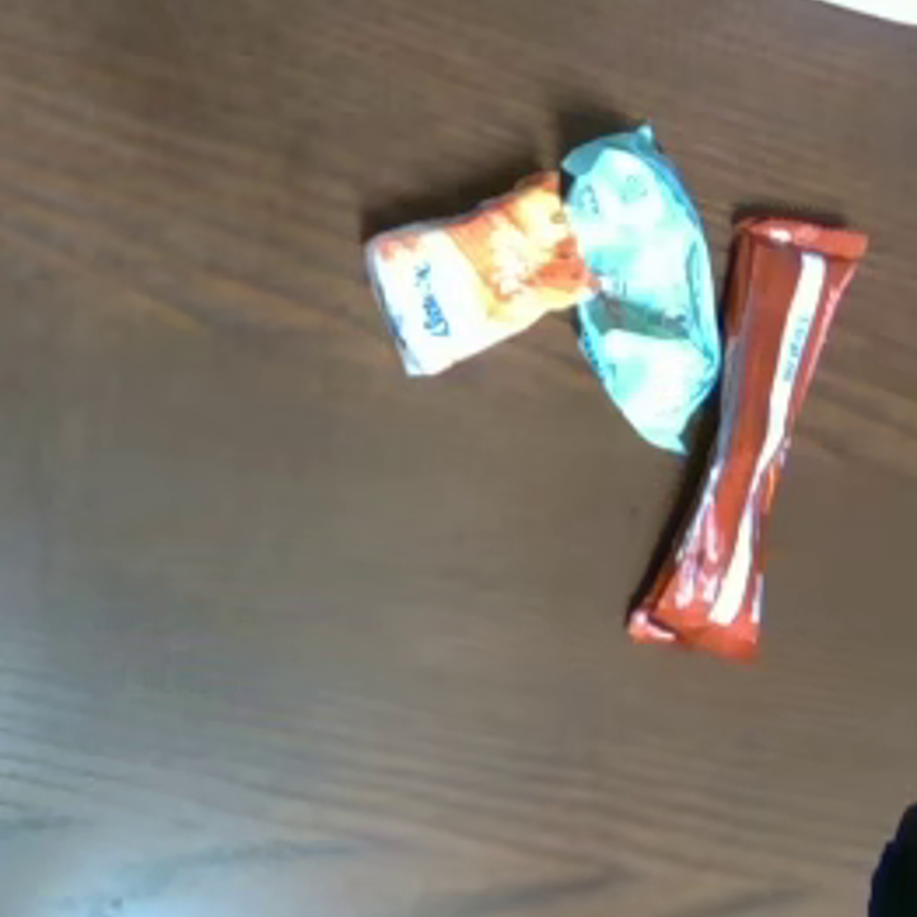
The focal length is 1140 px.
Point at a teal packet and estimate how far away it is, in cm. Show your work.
Location: (649, 309)
Edge pixels: (627, 136), (661, 446)
Size in the image = √((661 − 627)² + (446 − 136)²) = 312 px
Actual size ≈ 11.3 cm
Distance from the camera = focal length × actual size ÷ size in the image = 1140 × 11.3 ÷ 312 = 41.3 cm
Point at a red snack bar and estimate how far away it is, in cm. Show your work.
Location: (796, 257)
Edge pixels: (689, 647), (806, 221)
Size in the image = √((806 − 689)² + (647 − 221)²) = 442 px
Actual size ≈ 17.4 cm
Distance from the camera = focal length × actual size ÷ size in the image = 1140 × 17.4 ÷ 442 = 44.9 cm
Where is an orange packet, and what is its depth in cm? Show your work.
Location: (477, 271)
Edge pixels: (390, 310), (573, 241)
Size in the image = √((573 − 390)² + (310 − 241)²) = 196 px
Actual size ≈ 7.1 cm
Distance from the camera = focal length × actual size ÷ size in the image = 1140 × 7.1 ÷ 196 = 41.3 cm
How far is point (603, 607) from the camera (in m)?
0.455
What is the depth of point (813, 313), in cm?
44.6
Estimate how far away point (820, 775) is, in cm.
47.8
